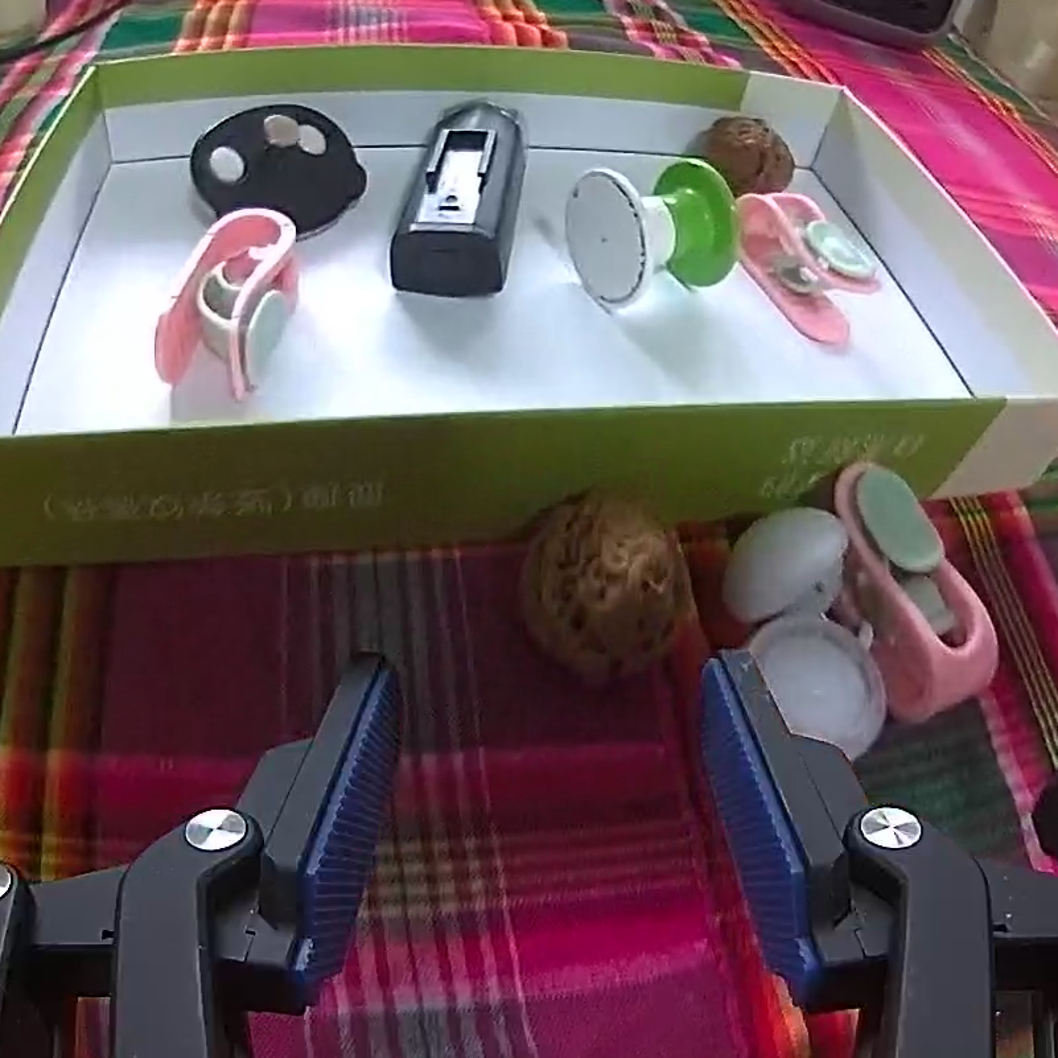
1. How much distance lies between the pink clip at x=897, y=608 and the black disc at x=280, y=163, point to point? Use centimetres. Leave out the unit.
17.6
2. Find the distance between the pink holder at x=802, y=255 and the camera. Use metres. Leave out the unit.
0.198
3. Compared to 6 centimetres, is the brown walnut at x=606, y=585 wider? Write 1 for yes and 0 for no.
0
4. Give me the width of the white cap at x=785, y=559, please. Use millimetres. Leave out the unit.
22
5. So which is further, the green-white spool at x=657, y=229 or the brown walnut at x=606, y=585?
green-white spool
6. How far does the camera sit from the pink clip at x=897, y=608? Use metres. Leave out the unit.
0.134
